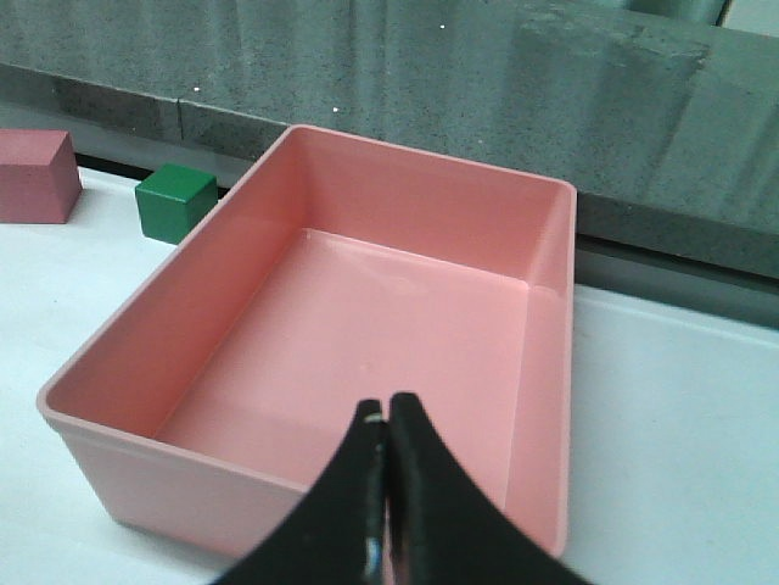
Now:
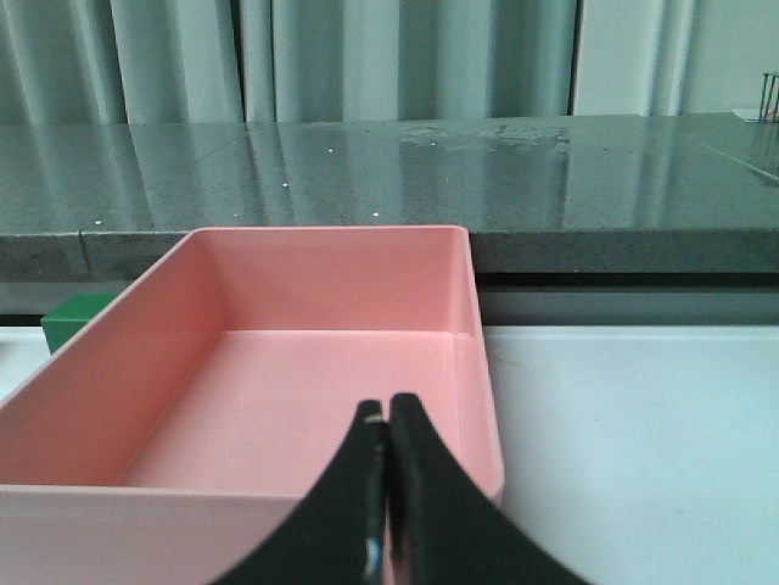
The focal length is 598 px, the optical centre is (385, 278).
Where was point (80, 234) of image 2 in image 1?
[179, 102]
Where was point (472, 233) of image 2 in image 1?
[581, 193]
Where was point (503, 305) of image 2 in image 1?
[591, 266]
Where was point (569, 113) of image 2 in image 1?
[717, 23]
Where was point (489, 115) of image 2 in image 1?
[626, 5]
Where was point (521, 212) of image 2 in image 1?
[638, 172]
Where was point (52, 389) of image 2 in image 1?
[151, 306]
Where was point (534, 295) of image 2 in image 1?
[625, 264]
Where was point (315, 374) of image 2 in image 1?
[387, 303]
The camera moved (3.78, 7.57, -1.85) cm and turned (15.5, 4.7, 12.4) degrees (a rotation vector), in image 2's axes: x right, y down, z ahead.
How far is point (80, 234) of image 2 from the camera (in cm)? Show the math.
Match in image 1: (179, 102)
Lens distortion: small
Corrected for the turn = (179, 102) rotated by (-15.5, -4.7, -12.4) degrees = (114, 318)
Shift in y = 318 - 234 = 84 px
Pixels from centre = 318 - 278 = 40 px
Depth = (focal length * move down - pixels from centre * move ahead) / shift = (598 * 7.57 - 40 * (-1.85)) / 84 = (4526.86 - (-74)) / 84 = 4600.86 / 84 = 54.8 cm
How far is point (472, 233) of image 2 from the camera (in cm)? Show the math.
Match in image 1: (581, 193)
Lens distortion: small
Corrected for the turn = (581, 193) rotated by (-15.5, -4.7, -12.4) degrees = (522, 321)
Shift in y = 321 - 233 = 88 px
Pixels from centre = 321 - 278 = 43 px
Depth = (focal length * move down - pixels from centre * move ahead) / shift = (598 * 7.57 - 43 * (-1.85)) / 88 = (4526.86 - (-79.55)) / 88 = 4606.41 / 88 = 52.3 cm
